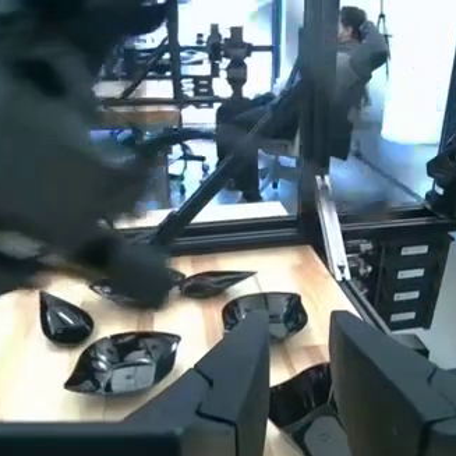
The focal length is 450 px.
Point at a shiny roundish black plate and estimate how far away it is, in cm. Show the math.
Position in the image: (126, 361)
Opposite edges: (77, 363), (173, 363)
Size in pixels = 173 - 77 = 96 px
True size ≈ 8.7 cm
Distance from the camera = focal length × true size / size in pixels = 450 × 8.7 / 96 = 40.8 cm
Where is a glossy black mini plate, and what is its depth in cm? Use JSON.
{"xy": [303, 417], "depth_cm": 38.1}
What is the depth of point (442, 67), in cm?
286.6
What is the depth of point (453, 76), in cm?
275.9
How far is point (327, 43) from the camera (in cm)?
56.5
